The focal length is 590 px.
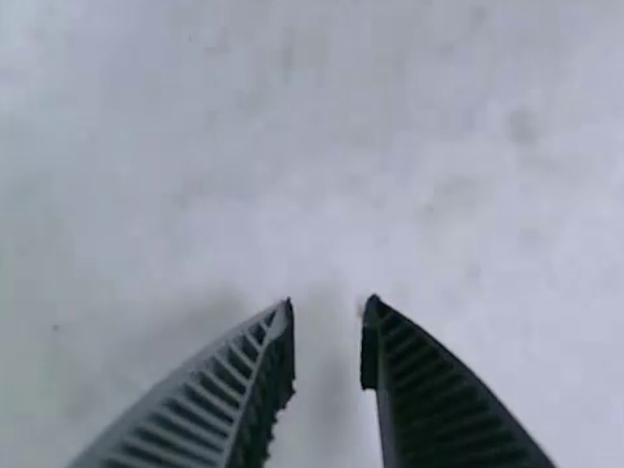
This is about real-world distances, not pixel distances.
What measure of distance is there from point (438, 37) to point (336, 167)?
0.039 m

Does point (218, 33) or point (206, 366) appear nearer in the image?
point (206, 366)

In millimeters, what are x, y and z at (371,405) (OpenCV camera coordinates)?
(13, 39, 137)

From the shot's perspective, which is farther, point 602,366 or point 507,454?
point 602,366

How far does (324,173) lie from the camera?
0.465ft

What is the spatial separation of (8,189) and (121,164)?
0.031 m

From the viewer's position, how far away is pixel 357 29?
14.2 centimetres

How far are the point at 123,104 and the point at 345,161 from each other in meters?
0.058

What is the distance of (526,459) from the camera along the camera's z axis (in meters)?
0.088

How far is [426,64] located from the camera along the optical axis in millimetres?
139

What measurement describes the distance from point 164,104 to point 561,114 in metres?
0.095

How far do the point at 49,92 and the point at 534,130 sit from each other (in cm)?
12.1

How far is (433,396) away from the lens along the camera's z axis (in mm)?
102

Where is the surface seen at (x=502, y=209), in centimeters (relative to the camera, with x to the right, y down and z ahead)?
(4.4, -0.6, 13.6)

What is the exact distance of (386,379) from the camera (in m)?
0.107

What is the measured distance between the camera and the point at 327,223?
5.56 inches

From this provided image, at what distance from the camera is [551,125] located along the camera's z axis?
135mm

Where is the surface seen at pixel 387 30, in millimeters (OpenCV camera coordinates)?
(18, -49, 141)

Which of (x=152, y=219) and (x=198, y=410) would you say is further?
(x=152, y=219)

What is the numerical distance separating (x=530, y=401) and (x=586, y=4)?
0.299 ft

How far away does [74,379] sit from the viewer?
0.148 metres
